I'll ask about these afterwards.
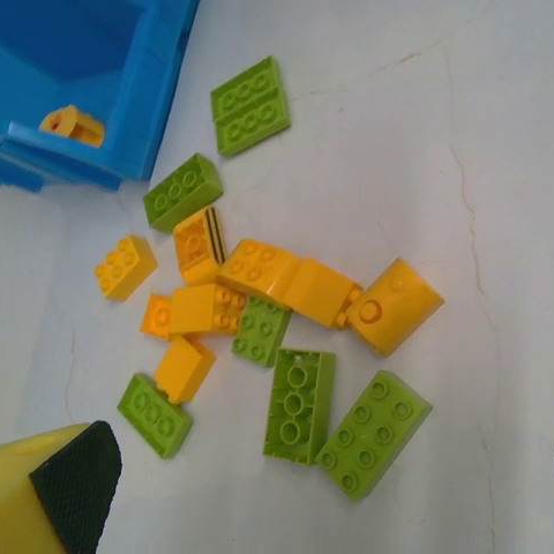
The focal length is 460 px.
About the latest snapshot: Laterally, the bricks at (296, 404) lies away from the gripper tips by 23 mm to the left.
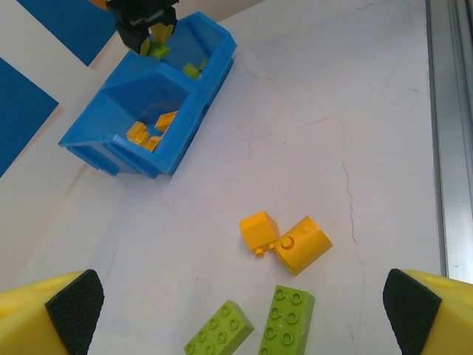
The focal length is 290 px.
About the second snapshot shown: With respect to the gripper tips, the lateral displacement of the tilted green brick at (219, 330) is 19 mm to the left.
